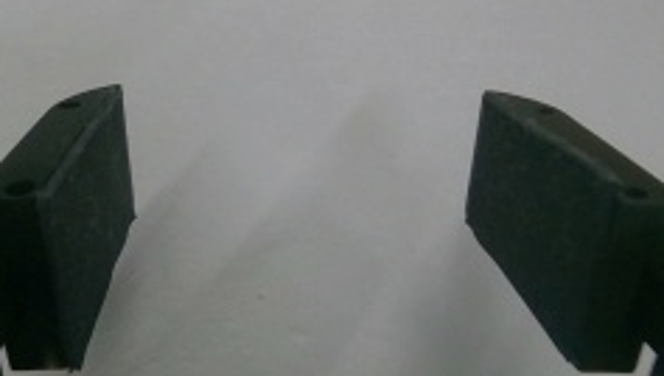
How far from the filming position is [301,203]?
4.97 inches

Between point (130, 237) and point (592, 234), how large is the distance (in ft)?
0.263

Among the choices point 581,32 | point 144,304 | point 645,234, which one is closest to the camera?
point 645,234

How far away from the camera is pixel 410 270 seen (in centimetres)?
12.5

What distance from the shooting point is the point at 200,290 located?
114mm

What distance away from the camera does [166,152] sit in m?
0.125

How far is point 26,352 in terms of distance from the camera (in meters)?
0.073

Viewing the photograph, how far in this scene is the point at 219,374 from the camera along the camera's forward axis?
10.9cm

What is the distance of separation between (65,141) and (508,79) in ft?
0.356

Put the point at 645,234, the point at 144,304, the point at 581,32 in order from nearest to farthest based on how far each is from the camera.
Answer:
the point at 645,234, the point at 144,304, the point at 581,32

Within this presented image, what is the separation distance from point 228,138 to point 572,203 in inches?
2.81

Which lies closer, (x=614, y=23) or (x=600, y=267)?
(x=600, y=267)

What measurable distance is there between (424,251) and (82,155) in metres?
0.073

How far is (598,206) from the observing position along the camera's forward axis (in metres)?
0.079

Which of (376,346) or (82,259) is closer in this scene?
(82,259)

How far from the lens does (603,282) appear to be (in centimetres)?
7.9

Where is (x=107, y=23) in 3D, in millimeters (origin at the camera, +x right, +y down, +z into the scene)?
(-53, -38, 136)

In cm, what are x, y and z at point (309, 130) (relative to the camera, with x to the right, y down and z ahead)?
(-0.5, -1.3, 13.4)

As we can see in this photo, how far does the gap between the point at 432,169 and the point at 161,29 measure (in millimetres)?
70

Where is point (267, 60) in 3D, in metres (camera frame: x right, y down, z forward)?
(-0.015, -0.030, 0.140)

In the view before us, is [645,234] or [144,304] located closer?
[645,234]

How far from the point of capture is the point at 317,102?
0.137m

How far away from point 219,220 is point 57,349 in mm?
51
